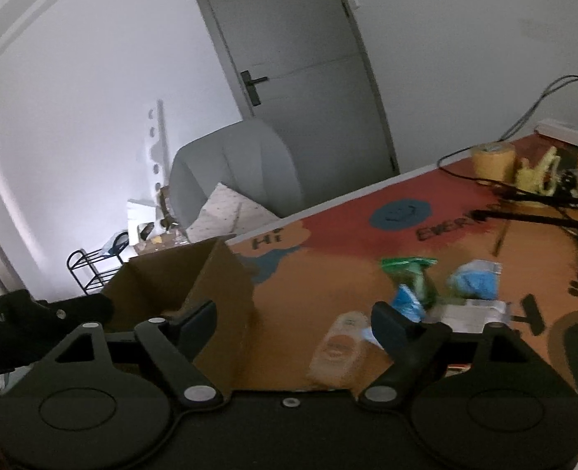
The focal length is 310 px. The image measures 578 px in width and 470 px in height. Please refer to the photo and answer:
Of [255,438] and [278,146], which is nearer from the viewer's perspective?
[255,438]

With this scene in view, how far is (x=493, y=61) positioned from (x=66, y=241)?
9.435ft

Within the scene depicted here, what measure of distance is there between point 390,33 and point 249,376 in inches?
64.41

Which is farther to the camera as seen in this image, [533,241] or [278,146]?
[278,146]

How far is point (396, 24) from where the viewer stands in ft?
3.85

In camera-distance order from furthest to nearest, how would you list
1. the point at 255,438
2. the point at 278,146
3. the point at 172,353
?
the point at 278,146 → the point at 172,353 → the point at 255,438

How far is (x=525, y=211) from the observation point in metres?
0.33

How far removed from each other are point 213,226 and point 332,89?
1289 millimetres

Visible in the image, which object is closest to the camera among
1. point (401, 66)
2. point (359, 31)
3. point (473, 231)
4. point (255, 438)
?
point (255, 438)

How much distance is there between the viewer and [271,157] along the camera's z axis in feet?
3.50

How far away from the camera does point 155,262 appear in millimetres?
364

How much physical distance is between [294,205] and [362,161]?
1174 mm

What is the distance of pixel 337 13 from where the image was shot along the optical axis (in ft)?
5.21

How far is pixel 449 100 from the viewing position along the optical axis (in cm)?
108.6

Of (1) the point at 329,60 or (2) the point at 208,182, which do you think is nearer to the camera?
(2) the point at 208,182

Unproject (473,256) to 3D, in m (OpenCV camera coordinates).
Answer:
(0.211, 0.025, 0.308)

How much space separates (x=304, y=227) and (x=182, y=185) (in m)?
0.72

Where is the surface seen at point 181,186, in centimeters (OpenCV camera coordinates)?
(-39.8, -18.0, 108.5)

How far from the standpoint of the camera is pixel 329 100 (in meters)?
1.85

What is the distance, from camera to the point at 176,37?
5.142ft

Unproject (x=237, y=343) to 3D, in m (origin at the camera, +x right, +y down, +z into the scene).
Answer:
(-0.050, 0.105, 0.285)

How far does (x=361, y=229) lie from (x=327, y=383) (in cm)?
27.0

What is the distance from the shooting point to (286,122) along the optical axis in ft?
6.19
